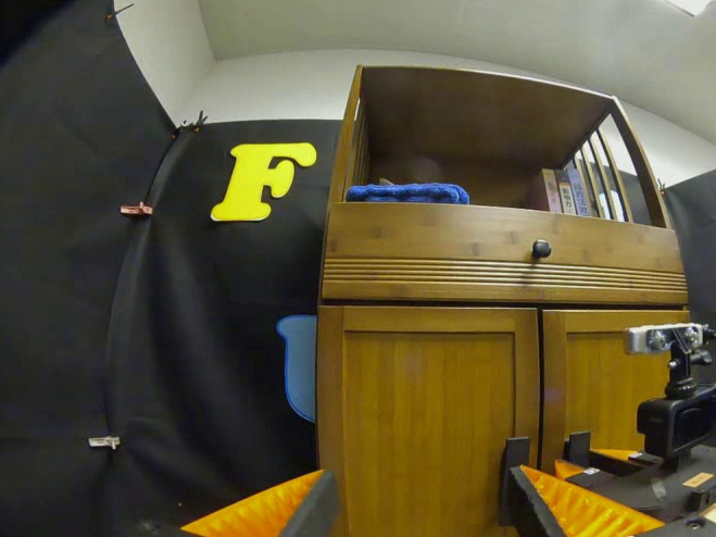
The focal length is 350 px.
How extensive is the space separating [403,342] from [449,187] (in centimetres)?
30.0

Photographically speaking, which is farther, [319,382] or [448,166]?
[448,166]

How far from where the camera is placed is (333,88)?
136.1 cm

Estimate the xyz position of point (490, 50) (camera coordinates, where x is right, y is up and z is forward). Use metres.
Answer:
(0.700, 1.547, 1.615)

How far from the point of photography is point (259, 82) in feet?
4.590

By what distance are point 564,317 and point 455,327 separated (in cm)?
15.2

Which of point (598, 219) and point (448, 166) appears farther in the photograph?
point (448, 166)

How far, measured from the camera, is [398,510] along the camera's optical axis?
13.62 inches

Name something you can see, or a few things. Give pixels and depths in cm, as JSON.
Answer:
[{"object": "round knob", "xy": [541, 249], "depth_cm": 41.8}, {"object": "blue cloth", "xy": [406, 194], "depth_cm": 54.5}, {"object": "wooden shoe cabinet", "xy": [432, 438], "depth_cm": 37.2}]

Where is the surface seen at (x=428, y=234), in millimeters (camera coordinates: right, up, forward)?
(94, 54, 460)

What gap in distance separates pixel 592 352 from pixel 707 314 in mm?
985

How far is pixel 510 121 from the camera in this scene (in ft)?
2.488

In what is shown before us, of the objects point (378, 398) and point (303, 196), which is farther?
point (303, 196)

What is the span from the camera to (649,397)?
0.343 meters

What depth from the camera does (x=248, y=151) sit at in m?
1.063

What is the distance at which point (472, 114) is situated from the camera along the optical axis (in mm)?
764

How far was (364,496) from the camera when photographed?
0.355 metres

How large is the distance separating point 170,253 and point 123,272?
0.518 feet
